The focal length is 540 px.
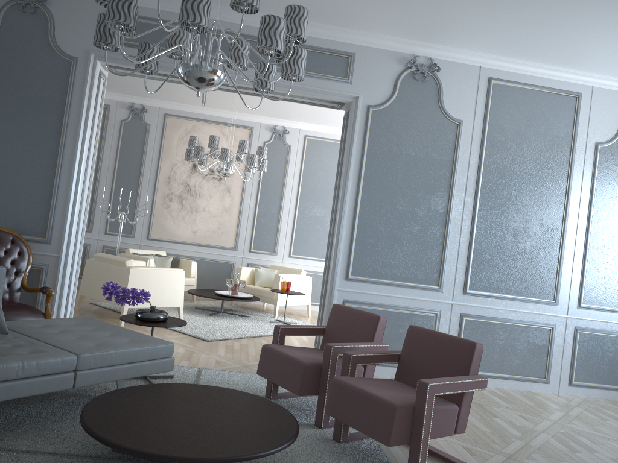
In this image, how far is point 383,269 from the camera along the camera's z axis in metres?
4.37

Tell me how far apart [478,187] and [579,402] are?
1926 mm

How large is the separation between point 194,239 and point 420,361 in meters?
5.44

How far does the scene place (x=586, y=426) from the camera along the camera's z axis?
3663mm

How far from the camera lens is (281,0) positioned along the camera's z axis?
394 centimetres

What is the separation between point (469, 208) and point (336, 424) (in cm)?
239

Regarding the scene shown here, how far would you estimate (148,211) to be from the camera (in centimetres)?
768

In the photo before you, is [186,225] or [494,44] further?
[186,225]

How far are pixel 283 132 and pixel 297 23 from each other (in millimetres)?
5578

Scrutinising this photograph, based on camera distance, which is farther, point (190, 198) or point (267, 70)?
point (190, 198)

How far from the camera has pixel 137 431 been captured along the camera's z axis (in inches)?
77.3

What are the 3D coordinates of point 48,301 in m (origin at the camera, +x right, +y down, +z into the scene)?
(-1.78, 0.55, 3.67)

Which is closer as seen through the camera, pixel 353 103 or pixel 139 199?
pixel 353 103

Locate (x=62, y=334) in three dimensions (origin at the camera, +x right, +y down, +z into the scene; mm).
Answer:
(-1285, 585, 2788)

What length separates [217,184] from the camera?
781 centimetres

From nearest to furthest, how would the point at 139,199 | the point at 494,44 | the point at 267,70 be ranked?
1. the point at 267,70
2. the point at 494,44
3. the point at 139,199

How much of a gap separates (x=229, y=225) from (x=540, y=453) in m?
5.55

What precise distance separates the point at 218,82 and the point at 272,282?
16.2 feet

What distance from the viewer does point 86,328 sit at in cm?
303

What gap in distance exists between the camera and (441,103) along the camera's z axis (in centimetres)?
444

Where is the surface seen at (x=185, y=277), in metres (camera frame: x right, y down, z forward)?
(-1.65, 0.74, 7.17)

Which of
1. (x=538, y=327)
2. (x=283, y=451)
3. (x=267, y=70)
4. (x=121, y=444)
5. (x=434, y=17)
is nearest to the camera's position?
(x=121, y=444)

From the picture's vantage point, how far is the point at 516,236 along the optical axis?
451 centimetres
